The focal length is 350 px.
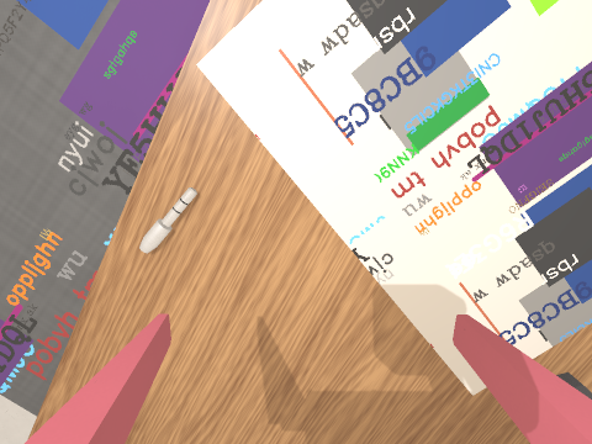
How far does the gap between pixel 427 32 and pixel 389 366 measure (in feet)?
0.719

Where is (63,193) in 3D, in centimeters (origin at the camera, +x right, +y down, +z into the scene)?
(-15.0, -1.9, 21.6)

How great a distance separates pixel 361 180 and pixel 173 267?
137mm

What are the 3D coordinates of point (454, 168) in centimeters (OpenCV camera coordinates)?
(9.7, -3.3, 21.9)

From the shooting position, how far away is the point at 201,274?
0.760 feet

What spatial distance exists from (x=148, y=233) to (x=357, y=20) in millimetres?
176

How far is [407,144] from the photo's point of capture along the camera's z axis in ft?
0.703

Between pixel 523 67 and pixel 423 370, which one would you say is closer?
pixel 523 67

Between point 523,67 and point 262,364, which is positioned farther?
point 262,364

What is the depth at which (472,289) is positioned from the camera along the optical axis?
241mm

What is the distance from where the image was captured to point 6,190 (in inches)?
8.41

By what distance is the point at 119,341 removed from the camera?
243 mm

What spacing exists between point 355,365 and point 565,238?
0.162 m

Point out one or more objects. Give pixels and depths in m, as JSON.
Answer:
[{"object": "plug", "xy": [165, 223], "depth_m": 0.213}]

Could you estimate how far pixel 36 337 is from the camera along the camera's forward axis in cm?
24.2

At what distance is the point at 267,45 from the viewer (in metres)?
0.197

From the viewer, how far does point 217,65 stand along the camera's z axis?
198 millimetres
